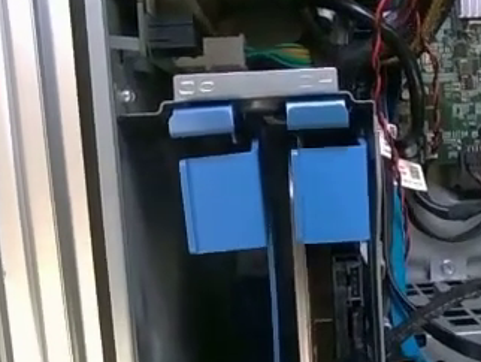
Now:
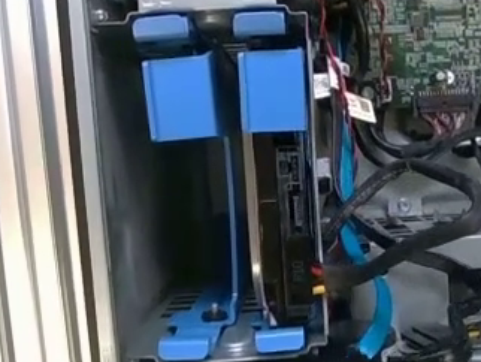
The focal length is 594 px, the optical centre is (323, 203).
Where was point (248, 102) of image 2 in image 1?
[303, 210]
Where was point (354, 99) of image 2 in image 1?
[404, 166]
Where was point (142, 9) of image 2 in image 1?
[179, 97]
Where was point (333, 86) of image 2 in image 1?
[383, 153]
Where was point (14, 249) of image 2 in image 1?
[21, 316]
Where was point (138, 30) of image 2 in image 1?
[175, 125]
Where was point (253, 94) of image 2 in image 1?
[309, 198]
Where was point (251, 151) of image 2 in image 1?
[303, 260]
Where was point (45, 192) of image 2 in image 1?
[55, 254]
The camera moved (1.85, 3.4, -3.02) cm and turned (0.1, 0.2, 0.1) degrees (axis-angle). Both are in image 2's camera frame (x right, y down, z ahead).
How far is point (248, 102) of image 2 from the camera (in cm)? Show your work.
Same point in image 1: (303, 210)
Lens distortion: small
With the camera's turn undone = (303, 210) rotated by (-0.1, -0.2, -0.1) degrees = (301, 211)
Shift in y = 211 − 102 = 109 px
Pixels from centre = 211 − 203 = 8 px
Depth = (focal length × move down − pixels from centre × move ahead) ÷ shift = (594 × 3.4 − 8 × (-3.02)) ÷ 109 = (2019.6 − (-24.16)) ÷ 109 = 2043.76 ÷ 109 = 18.8 cm
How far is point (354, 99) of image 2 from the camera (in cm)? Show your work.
Same point in image 1: (404, 166)
Lens distortion: small
With the camera's turn undone = (404, 166) rotated by (-0.1, -0.2, -0.1) degrees = (402, 167)
Shift in y = 167 − 99 = 68 px
Pixels from centre = 167 − 203 = -36 px
Depth = (focal length × move down − pixels from centre × move ahead) ÷ shift = (594 × 3.4 − (-36) × (-3.02)) ÷ 68 = (2019.6 − 108.72) ÷ 68 = 1910.88 ÷ 68 = 28.1 cm
